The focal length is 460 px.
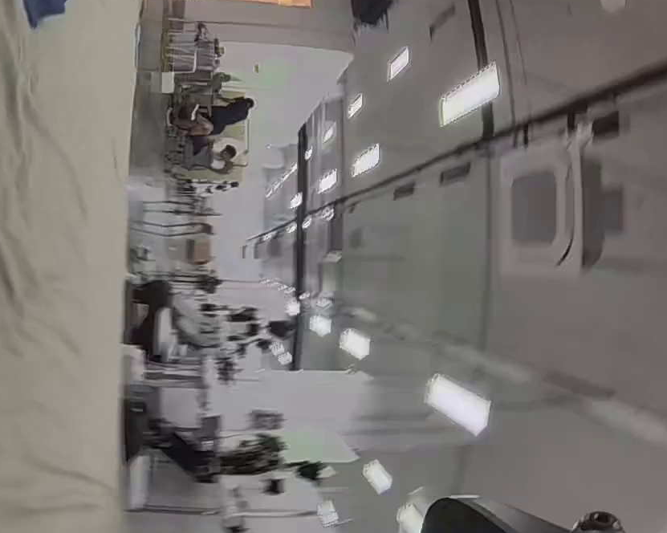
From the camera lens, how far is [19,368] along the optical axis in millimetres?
385

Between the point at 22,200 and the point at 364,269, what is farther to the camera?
the point at 364,269

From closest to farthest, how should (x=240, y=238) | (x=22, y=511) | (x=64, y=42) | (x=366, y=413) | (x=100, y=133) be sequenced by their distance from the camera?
(x=22, y=511)
(x=64, y=42)
(x=100, y=133)
(x=366, y=413)
(x=240, y=238)

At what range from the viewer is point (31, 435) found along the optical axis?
411mm

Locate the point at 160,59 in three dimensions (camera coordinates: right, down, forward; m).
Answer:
(-2.090, -2.769, 5.329)

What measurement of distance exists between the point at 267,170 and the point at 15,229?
8589 millimetres

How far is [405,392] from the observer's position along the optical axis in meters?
7.29

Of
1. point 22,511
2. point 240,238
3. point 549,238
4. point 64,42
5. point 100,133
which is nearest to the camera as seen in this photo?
point 22,511

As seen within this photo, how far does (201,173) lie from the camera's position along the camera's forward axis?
7.17 metres

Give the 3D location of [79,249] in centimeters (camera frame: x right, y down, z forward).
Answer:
(-38.7, -3.1, 62.8)

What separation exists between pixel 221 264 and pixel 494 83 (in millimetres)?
5757

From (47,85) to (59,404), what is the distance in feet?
1.42

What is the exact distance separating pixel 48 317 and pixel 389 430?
285.06 inches

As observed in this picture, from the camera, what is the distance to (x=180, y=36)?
20.448 ft

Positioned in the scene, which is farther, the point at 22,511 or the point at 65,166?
the point at 65,166

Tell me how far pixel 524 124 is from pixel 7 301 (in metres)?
4.99

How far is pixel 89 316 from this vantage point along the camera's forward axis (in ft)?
2.30

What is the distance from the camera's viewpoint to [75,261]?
1.988ft

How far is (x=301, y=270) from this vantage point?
28.875 feet

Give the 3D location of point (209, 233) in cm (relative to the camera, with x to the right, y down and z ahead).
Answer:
(-229.8, -62.0, 831.4)

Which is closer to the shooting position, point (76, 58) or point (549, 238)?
point (76, 58)

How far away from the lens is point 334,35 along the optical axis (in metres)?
7.38

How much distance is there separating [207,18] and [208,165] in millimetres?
2582
